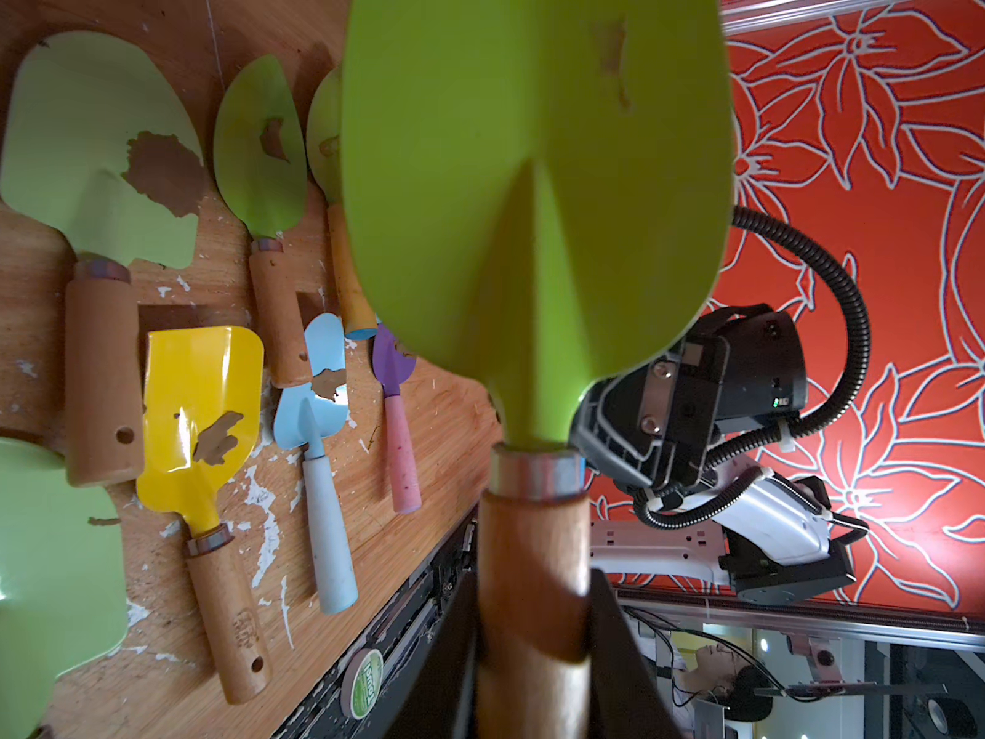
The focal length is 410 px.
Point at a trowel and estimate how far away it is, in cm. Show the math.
Location: (312, 409)
Edges: (306, 330), (320, 609)
Span in pixels = sqrt((320 - 306)**2 + (609 - 330)**2) = 279 px
Real span ~ 18.5 cm
Depth = focal length * real span / span in pixels = 410 * 18.5 / 279 = 27.2 cm
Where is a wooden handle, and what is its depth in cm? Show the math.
Location: (103, 373)
Edges: (100, 278), (105, 484)
Span in pixels = sqrt((105 - 100)**2 + (484 - 278)**2) = 206 px
Real span ~ 8.0 cm
Depth = focal length * real span / span in pixels = 410 * 8.0 / 206 = 15.9 cm
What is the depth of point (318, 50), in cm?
33.2
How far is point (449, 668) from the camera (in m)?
0.07
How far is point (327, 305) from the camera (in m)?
0.34
